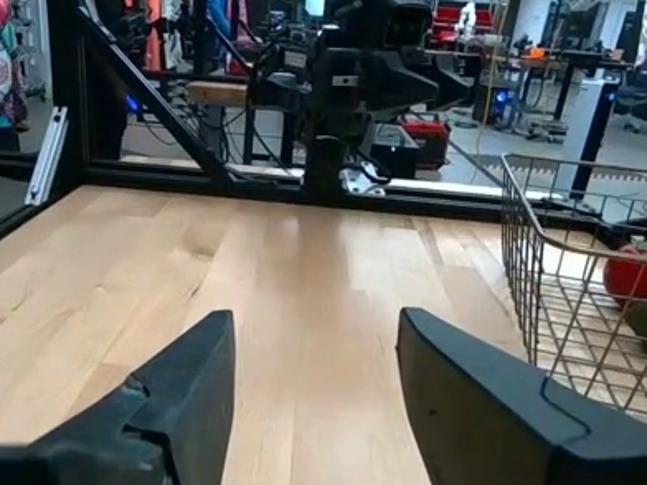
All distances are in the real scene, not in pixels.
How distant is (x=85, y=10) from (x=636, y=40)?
3953mm

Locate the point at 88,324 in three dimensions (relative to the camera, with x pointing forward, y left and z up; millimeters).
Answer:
(403, 186, -65)

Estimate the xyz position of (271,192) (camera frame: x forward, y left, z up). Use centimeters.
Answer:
(74.6, 7.4, 7.0)

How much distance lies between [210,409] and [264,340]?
0.345 meters

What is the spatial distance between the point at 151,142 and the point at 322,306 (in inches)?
18.40

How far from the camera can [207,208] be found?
2.283 feet

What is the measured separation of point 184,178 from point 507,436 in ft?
2.359

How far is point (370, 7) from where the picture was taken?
557 millimetres

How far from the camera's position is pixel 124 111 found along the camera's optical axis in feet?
2.405

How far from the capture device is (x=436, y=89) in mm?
515

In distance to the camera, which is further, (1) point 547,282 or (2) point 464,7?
(2) point 464,7

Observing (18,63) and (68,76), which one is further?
(18,63)

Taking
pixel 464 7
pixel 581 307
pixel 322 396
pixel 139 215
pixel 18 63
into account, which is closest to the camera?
pixel 322 396

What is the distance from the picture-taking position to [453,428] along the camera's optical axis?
8.4 cm

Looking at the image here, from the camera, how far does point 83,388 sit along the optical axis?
33.3 cm

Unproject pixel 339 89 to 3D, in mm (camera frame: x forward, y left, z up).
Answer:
(559, -15, 157)

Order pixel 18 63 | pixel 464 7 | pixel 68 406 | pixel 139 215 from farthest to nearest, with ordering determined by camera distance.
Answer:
pixel 464 7, pixel 18 63, pixel 139 215, pixel 68 406

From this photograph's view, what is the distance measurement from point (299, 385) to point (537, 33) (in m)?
4.420

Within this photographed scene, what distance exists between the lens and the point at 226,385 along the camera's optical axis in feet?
0.303

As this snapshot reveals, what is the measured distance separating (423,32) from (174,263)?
0.352m

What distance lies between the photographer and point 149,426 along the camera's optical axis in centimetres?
5.9

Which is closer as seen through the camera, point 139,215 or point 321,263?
point 321,263

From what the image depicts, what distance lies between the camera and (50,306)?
1.373 ft
